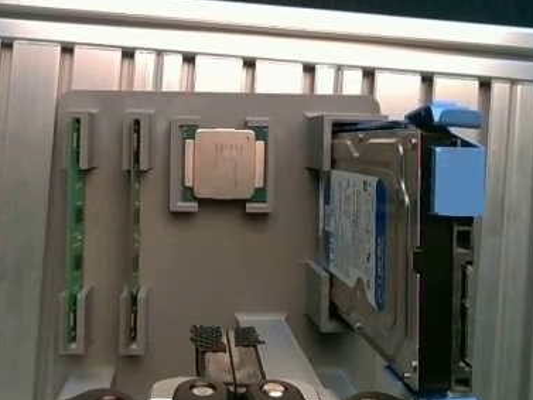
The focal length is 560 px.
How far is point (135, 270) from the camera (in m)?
0.347
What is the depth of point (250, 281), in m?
0.360
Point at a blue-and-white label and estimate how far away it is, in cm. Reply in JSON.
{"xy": [356, 214], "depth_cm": 28.2}
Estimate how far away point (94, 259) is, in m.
0.357
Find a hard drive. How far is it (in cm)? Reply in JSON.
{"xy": [403, 185], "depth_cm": 22.7}
